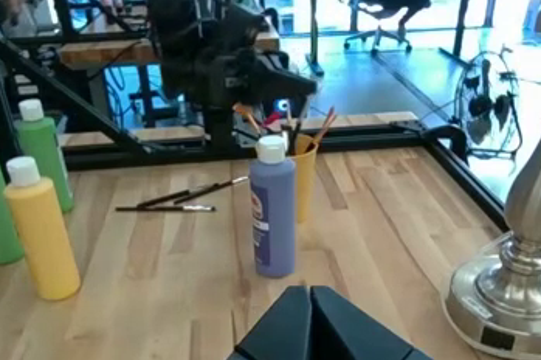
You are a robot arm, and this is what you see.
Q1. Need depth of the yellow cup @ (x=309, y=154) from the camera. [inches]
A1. 24.9 inches

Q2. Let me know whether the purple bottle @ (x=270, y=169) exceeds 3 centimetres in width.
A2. Yes

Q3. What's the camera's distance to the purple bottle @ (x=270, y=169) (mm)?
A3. 527 millimetres

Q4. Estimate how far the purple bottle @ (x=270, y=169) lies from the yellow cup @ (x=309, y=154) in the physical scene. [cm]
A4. 12.0 centimetres

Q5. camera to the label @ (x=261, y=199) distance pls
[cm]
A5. 54.5 centimetres

